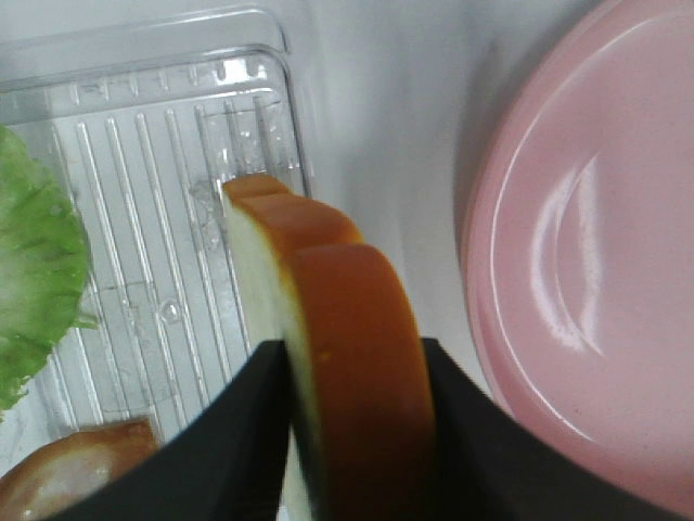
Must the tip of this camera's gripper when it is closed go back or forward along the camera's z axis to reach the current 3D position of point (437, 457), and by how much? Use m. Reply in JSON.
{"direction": "back", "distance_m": 0.032}

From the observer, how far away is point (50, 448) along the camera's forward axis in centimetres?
21.4

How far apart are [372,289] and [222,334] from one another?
0.142m

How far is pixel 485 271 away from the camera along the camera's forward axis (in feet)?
0.661

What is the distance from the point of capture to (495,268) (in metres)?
0.204

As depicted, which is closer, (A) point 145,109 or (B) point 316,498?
(B) point 316,498

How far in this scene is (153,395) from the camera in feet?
0.724

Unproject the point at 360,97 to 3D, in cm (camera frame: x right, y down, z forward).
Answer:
(0.6, -5.3, 20.2)

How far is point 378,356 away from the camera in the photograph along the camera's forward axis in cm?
8.4

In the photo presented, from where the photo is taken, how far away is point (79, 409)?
0.725 feet

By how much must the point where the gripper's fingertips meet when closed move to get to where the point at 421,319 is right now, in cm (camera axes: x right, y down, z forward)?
(3.1, 0.2, 9.8)

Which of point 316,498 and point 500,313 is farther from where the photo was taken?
point 500,313

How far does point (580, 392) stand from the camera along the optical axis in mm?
219

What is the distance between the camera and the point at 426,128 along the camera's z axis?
0.204m

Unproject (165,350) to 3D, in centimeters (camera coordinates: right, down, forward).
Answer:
(-7.3, 4.6, 21.7)

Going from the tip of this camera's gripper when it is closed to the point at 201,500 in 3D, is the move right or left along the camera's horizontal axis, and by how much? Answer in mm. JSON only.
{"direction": "left", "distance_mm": 17}

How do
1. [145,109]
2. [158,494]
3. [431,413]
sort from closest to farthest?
[158,494], [431,413], [145,109]

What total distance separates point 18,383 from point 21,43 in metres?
0.125

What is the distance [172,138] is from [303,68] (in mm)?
55

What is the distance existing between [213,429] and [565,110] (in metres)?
0.170

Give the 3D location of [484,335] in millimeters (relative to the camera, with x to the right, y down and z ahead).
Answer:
(53, 37, 203)

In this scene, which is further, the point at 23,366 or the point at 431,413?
the point at 23,366

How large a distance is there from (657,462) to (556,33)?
0.578 ft

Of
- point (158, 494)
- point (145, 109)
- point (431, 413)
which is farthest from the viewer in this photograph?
point (145, 109)

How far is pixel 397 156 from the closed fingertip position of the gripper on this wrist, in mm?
108

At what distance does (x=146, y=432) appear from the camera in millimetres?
220
